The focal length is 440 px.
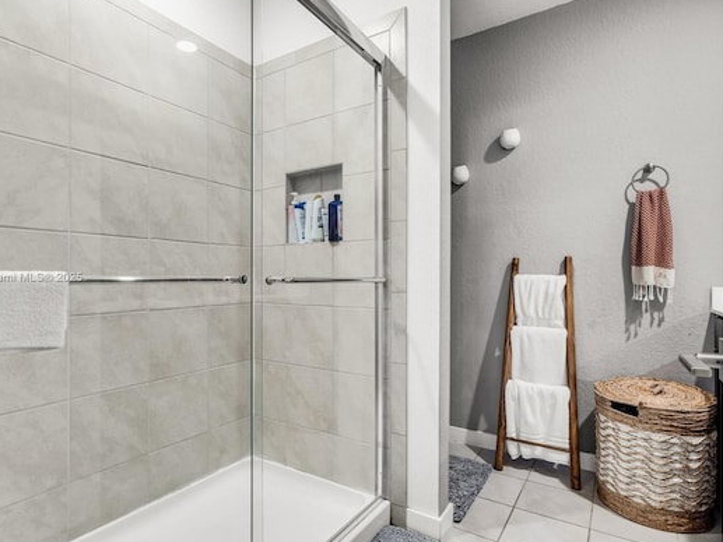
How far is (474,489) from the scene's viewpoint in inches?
78.3

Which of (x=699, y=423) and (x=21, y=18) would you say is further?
(x=699, y=423)

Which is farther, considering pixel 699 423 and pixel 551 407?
pixel 551 407

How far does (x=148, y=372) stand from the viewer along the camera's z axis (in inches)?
55.8

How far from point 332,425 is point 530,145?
5.95 ft

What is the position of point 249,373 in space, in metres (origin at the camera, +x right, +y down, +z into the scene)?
(-0.35, 0.32, 1.34)

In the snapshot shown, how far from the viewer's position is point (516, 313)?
2336 millimetres

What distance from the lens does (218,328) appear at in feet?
5.08

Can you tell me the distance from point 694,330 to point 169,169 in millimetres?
2324

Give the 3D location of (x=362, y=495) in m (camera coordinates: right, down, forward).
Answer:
(0.00, 0.85, 1.64)

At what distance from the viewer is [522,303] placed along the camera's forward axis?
2.31 m

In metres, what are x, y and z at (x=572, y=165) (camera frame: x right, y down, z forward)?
(1.09, -0.54, 2.29)

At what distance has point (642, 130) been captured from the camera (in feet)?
6.97

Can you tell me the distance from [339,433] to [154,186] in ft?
3.46

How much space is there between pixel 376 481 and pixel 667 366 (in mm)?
1470

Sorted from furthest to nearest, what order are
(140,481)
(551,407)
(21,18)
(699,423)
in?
1. (551,407)
2. (699,423)
3. (140,481)
4. (21,18)

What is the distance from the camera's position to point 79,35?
1.23m

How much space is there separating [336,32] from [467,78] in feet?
4.28

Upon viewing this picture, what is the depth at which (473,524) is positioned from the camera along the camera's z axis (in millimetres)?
1742

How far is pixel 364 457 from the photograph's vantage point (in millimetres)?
1660

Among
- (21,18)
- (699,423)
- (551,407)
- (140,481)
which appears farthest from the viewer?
(551,407)

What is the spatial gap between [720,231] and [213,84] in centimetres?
223

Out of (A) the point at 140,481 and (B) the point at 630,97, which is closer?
(A) the point at 140,481
